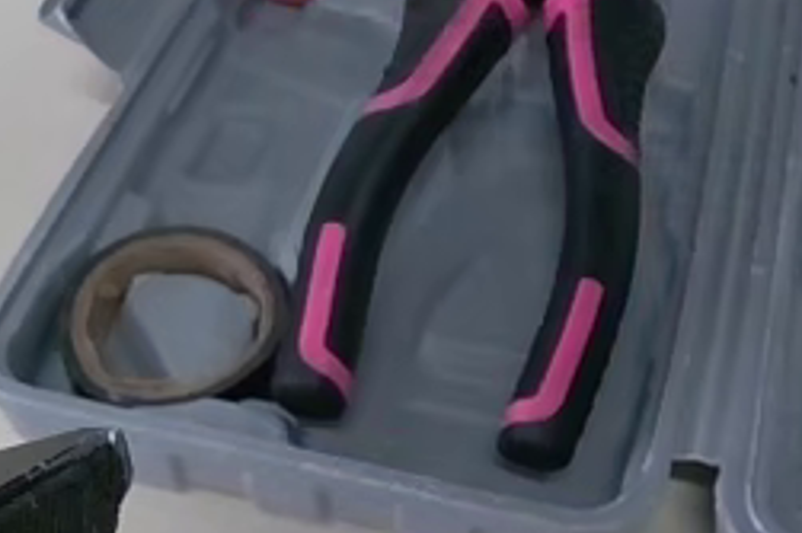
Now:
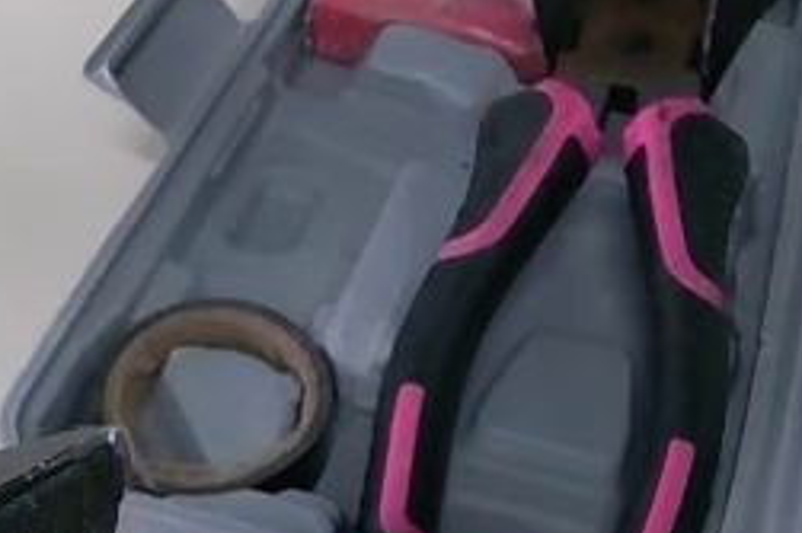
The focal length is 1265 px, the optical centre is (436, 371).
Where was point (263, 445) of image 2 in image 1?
[223, 359]
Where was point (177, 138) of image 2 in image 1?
[132, 77]
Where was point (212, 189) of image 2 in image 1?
[167, 126]
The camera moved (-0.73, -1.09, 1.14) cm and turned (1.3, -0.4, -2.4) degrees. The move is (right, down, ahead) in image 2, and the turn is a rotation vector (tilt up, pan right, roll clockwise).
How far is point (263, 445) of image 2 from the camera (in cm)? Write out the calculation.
In image 1: (223, 359)
Lens distortion: small
With the camera's turn undone = (223, 359) rotated by (-1.3, 0.4, 2.4) degrees = (232, 379)
Disparity in y = 379 - 445 = -66 px
Pixels from centre = 379 - 371 = 8 px
Depth = (focal length * move down - pixels from centre * move ahead) / disparity = (1265 * (-1.09) - 8 * 1.14) / (-66) = (-1378.85 - 9.12) / (-66) = -1387.97 / (-66) = 21.0 cm
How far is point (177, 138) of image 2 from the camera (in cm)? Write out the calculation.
In image 1: (132, 77)
Lens distortion: small
With the camera's turn undone = (132, 77) rotated by (-1.3, 0.4, 2.4) degrees = (155, 95)
Disparity in y = 95 - 138 = -43 px
Pixels from centre = 95 - 371 = -276 px
Depth = (focal length * move down - pixels from centre * move ahead) / disparity = (1265 * (-1.09) - (-276) * 1.14) / (-43) = (-1378.85 - (-314.64)) / (-43) = -1064.21 / (-43) = 24.7 cm
